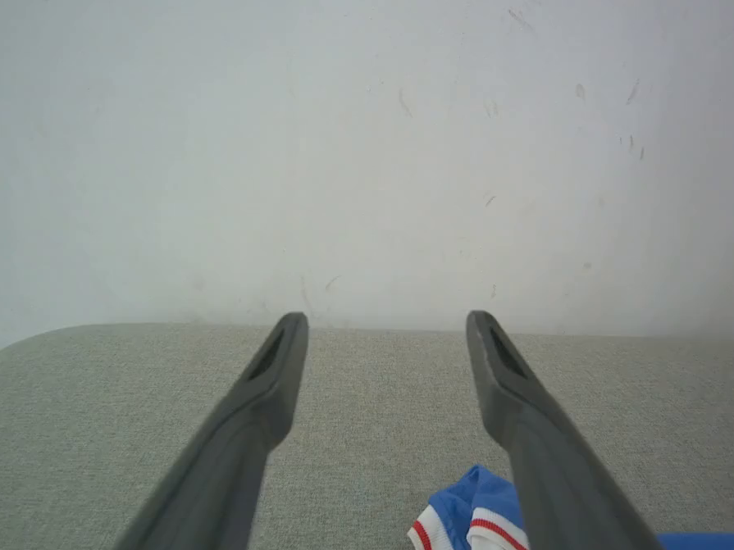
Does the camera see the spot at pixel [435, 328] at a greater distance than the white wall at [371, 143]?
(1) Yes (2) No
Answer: 1
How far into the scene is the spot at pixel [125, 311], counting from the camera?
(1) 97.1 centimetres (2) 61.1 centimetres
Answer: 2
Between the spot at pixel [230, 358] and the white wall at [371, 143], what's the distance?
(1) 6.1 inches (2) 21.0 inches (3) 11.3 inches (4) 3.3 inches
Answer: 3
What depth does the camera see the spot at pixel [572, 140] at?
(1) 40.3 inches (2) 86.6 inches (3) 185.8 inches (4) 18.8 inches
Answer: 4
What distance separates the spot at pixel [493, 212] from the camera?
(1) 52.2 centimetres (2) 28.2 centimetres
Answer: 1
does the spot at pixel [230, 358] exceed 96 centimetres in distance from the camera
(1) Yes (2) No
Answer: 2
